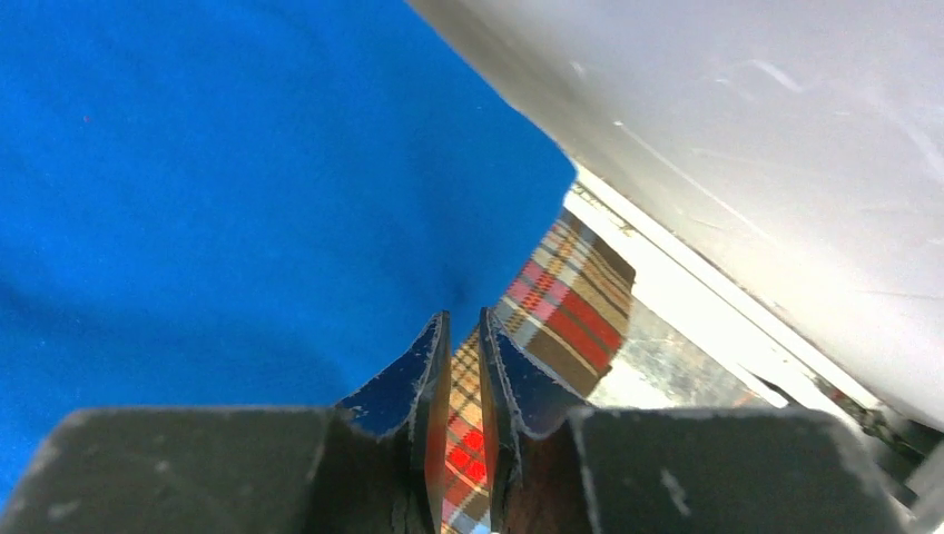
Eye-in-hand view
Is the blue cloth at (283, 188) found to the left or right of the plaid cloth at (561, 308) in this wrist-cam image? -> Left.
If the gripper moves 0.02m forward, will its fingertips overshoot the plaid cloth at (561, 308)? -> No.
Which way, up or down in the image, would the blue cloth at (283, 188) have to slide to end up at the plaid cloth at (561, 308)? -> Down.
